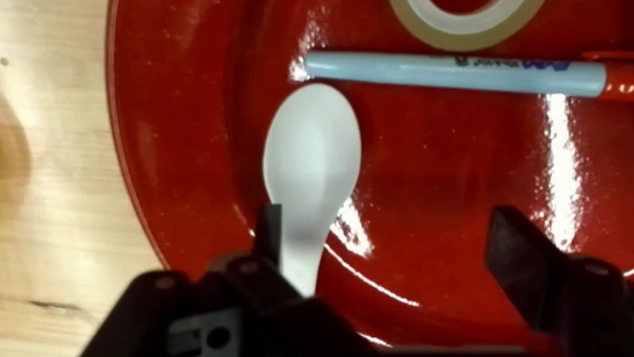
Q1. In this picture, how far from the camera is the red cap at <633, 83>, in meters? Return JSON.
A1. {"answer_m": 0.153}

Q2. The glossy red round plate at <173, 102> nearer to the lens than point <83, 119>? Return JSON.
A2. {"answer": true}

Q3. Between point <424, 302> and the glossy red round plate at <173, 102>, how far is it, in meters? Return JSON.
A3. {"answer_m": 0.120}

